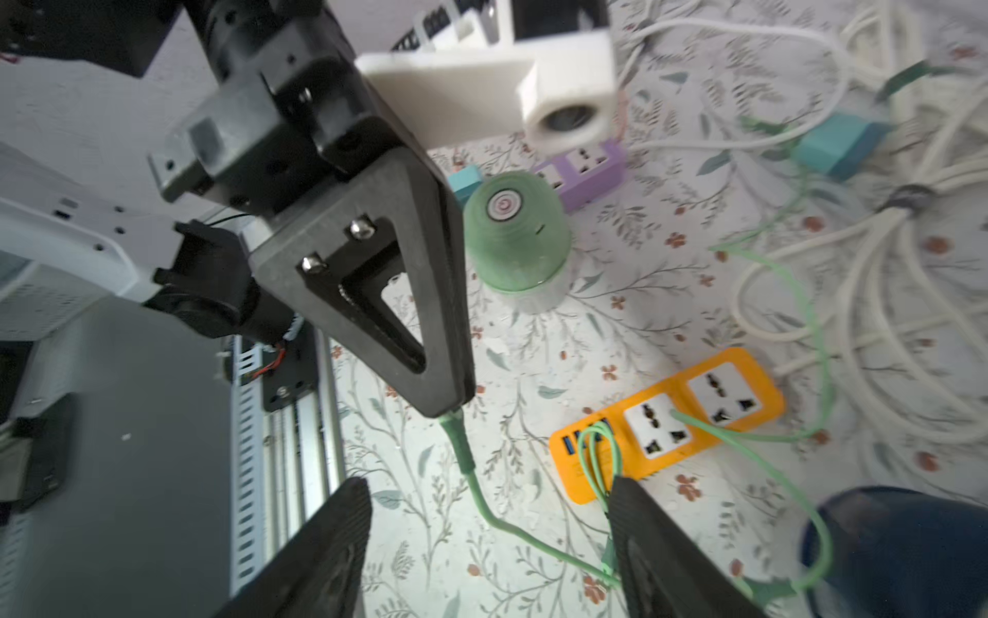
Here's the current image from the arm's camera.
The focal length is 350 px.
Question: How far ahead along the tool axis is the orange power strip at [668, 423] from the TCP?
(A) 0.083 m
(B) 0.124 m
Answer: (B)

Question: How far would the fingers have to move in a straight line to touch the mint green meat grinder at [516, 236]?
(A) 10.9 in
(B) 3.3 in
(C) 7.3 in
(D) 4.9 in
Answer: (C)

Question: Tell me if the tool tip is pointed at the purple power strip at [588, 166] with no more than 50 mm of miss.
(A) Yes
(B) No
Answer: (B)

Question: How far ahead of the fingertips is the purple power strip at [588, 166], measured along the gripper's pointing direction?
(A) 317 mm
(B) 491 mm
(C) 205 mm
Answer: (A)

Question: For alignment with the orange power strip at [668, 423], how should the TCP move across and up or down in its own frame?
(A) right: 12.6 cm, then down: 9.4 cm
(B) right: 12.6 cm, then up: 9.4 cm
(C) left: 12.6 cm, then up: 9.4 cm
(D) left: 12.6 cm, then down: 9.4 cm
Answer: (A)

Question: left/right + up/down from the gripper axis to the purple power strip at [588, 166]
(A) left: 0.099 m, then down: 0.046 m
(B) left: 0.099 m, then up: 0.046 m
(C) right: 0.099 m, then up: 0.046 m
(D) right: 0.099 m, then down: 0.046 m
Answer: (C)

